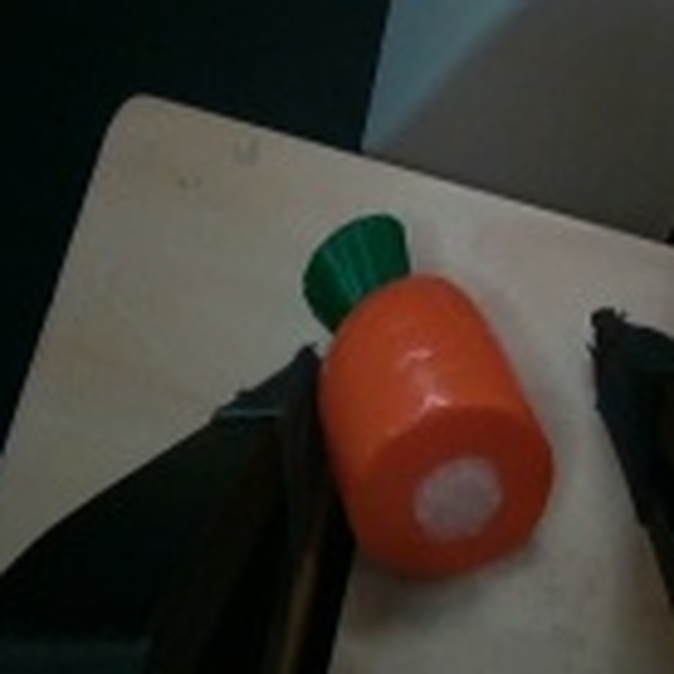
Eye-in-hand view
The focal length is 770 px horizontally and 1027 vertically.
Tell me the distance between the camera and the pale square board at [261, 231].
Answer:
16.1 centimeters
Which is at a greater distance from the camera, the point at [2, 300] or the point at [85, 290]?
Answer:
the point at [2, 300]
is the point at [212, 217] closer than 10 centimeters to the camera
Write 1 for yes and 0 for no.
Answer:
0
